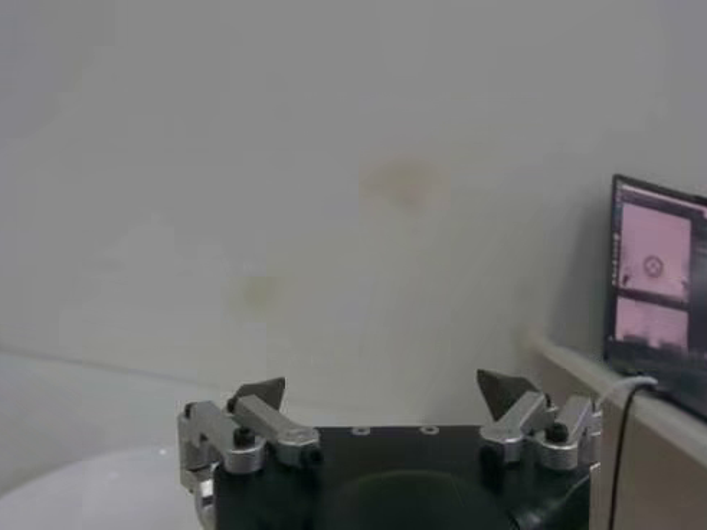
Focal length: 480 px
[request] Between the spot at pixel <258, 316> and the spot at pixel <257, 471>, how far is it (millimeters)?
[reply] Approximately 494mm.
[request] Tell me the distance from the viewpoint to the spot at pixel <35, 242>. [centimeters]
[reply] Its depth is about 58.5cm.
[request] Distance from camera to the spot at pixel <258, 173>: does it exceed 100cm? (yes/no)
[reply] No.
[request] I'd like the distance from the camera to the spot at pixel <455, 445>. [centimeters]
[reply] The depth is 15.4cm.
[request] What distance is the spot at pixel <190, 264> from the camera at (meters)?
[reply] 0.609m or so.
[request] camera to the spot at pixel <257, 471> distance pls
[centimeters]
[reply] Depth: 14.3cm.
